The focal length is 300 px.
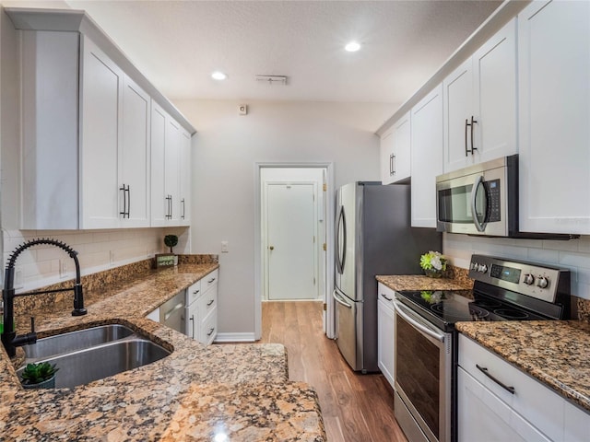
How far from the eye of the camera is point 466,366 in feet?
4.35

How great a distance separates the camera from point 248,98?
130 inches

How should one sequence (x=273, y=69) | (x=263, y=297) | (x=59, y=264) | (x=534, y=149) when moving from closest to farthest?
(x=534, y=149), (x=59, y=264), (x=273, y=69), (x=263, y=297)

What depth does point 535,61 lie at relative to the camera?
4.29 ft

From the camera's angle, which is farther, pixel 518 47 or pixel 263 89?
pixel 263 89

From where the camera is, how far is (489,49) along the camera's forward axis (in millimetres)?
1605

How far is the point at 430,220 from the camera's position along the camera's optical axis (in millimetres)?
2266

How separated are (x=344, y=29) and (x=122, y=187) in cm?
187

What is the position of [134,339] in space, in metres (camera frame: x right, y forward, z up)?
(-0.71, 1.30, -0.52)

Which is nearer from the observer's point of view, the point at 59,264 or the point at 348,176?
the point at 59,264

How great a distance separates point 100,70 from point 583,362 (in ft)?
8.40

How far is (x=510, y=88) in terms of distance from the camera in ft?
4.77

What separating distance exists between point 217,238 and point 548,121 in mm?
2951

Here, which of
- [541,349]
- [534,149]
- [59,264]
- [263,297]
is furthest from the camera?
[263,297]

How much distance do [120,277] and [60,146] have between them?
1.28m

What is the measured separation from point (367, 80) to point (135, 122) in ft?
6.91

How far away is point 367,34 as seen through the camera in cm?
215

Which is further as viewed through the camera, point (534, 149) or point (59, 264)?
point (59, 264)

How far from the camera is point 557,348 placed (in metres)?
1.09

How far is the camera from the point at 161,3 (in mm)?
1835

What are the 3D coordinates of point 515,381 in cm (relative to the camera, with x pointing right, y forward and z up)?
(78, 105, -57)

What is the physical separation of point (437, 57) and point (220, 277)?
9.81 ft

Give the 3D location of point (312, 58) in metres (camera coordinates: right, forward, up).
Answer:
(0.14, 2.48, 1.36)
